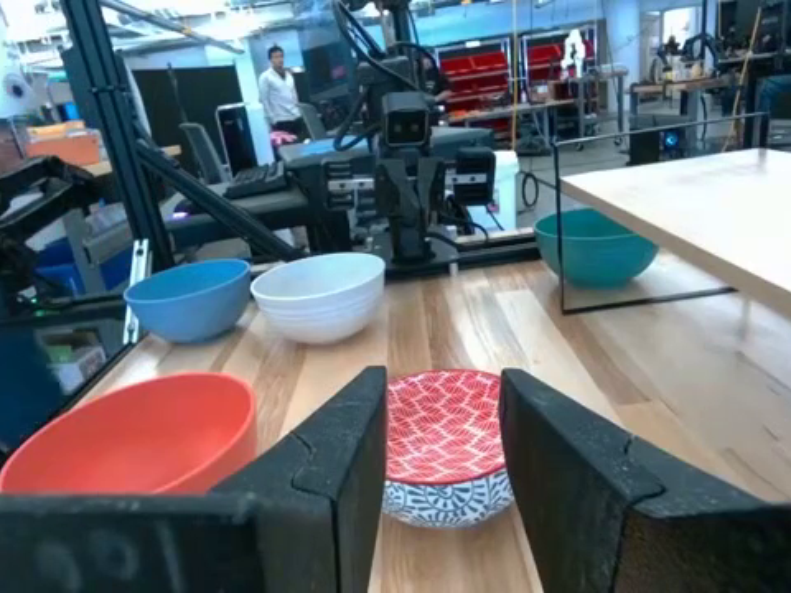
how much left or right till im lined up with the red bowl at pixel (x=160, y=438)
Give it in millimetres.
188 to the left
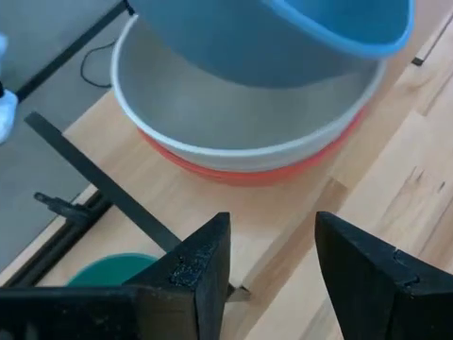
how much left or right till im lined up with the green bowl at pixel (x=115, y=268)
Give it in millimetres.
142 to the left
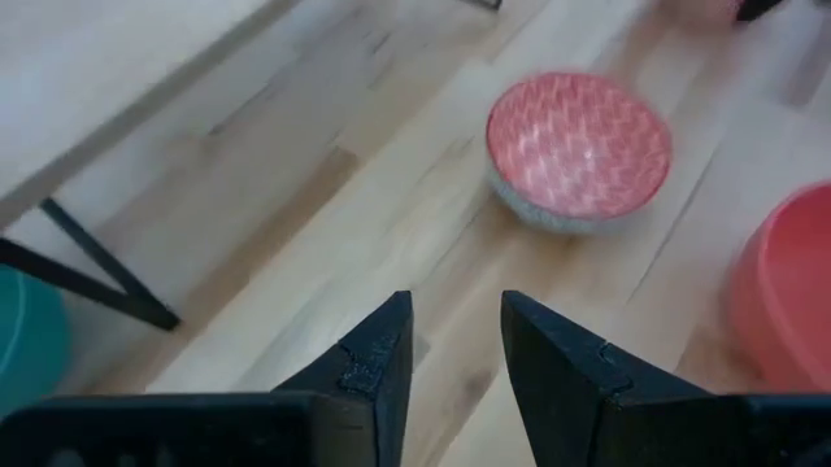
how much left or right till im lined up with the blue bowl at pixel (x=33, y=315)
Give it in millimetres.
232 to the left
